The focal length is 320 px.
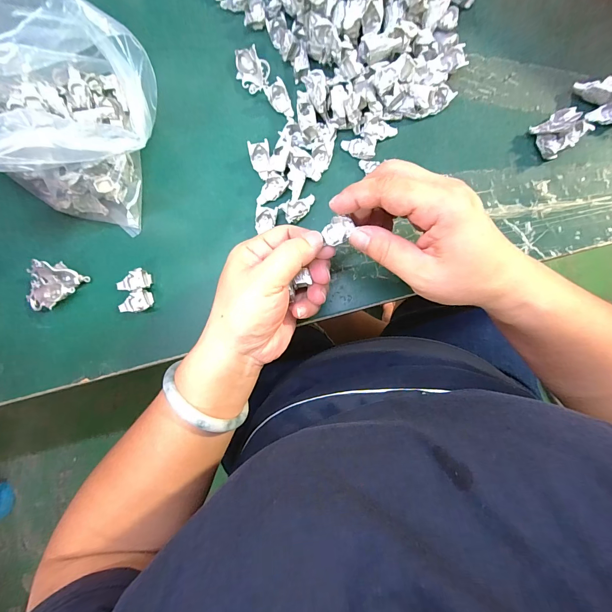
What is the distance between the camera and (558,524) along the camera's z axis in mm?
128

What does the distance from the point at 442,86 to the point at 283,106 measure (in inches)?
5.42

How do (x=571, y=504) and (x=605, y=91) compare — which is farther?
(x=605, y=91)

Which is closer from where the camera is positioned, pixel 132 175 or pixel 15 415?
pixel 132 175

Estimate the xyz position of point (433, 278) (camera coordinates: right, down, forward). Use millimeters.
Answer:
(76, -16, 191)

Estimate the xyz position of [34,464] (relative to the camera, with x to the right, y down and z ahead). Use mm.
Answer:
(-882, 515, 1045)

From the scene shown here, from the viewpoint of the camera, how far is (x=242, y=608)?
0.401 feet

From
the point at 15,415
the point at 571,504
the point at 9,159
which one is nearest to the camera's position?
the point at 571,504

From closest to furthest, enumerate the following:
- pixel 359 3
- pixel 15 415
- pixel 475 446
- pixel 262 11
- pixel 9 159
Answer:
pixel 475 446 < pixel 9 159 < pixel 359 3 < pixel 262 11 < pixel 15 415

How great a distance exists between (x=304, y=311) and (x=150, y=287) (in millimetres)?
151

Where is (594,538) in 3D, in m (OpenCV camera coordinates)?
(0.109, 0.088, 0.122)

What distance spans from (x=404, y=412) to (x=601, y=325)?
13.5cm

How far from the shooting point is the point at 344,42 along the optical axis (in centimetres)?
27.0

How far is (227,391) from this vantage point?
224mm

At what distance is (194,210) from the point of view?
301mm

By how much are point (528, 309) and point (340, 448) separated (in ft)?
0.466

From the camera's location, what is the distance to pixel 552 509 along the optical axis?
132 mm

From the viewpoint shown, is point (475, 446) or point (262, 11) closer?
point (475, 446)

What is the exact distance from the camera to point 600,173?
0.268 meters

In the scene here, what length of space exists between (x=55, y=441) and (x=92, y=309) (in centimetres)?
110.0

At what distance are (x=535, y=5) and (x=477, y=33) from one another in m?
0.055

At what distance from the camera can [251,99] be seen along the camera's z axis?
0.301m

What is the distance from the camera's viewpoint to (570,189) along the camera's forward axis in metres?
0.269
